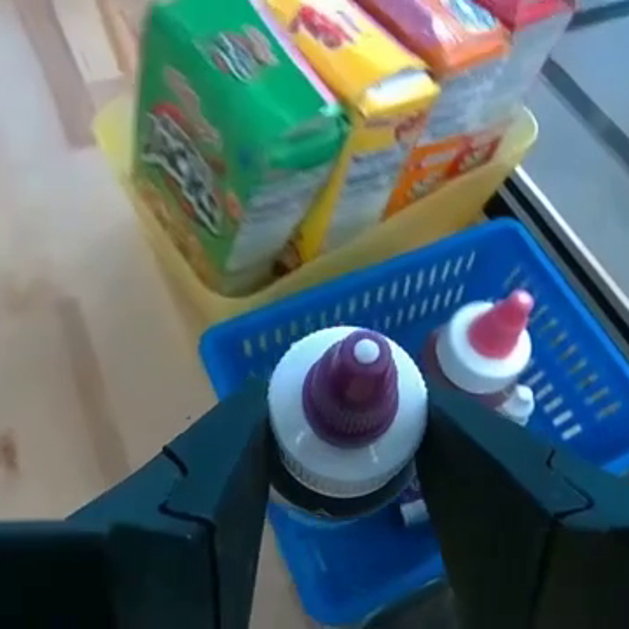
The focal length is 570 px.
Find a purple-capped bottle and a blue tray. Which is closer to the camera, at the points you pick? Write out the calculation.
Purple-capped bottle: at (345, 411), depth ≈ 8.4 cm
Blue tray: at (582, 378), depth ≈ 24.3 cm
Compare the depths: 8.4 < 24.3
Closer: purple-capped bottle
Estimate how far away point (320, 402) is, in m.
0.09
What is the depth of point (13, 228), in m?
0.31
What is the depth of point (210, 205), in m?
0.22
